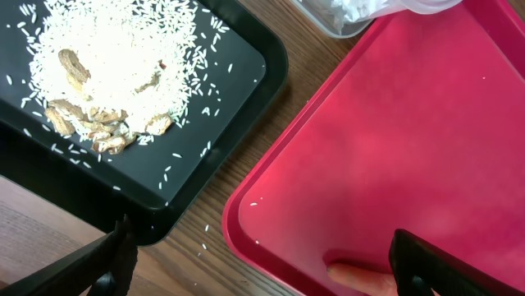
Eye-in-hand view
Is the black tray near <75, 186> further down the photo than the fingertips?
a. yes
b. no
b.
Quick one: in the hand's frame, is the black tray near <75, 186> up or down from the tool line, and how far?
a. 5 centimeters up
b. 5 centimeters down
b.
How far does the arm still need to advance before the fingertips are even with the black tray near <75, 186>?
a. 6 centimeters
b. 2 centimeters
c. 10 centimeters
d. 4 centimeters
c.
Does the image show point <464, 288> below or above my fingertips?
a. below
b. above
a.
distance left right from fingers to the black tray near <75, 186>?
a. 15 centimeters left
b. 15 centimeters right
a.
